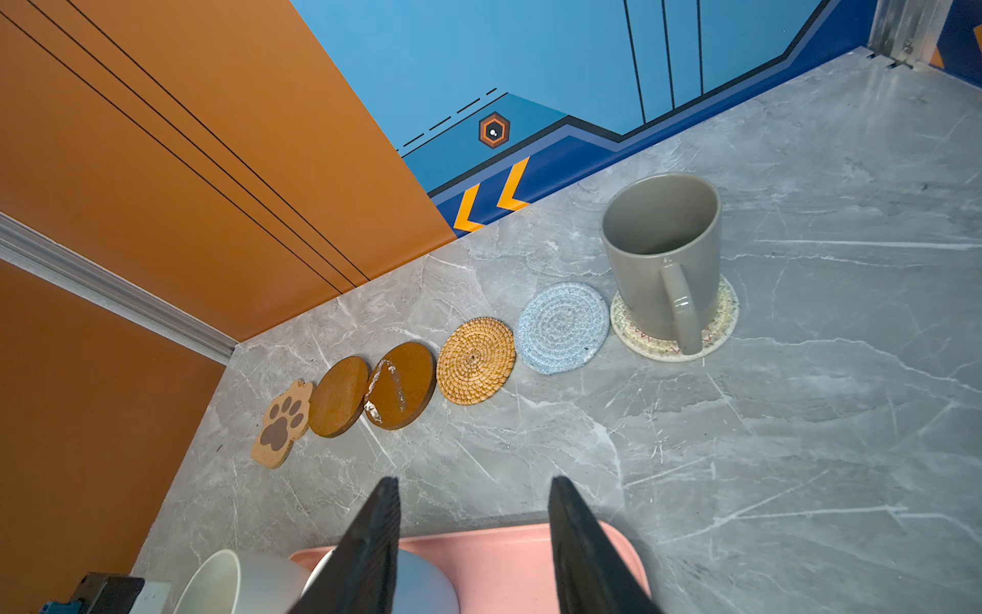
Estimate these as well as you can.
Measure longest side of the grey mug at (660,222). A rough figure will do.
129 mm
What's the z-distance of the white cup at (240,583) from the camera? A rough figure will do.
275 mm
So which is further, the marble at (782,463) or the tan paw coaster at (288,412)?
The tan paw coaster
